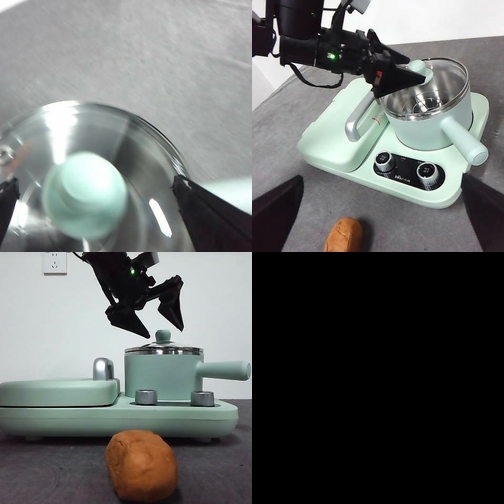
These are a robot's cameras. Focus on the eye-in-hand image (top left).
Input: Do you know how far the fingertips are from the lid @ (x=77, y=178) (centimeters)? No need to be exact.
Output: 1
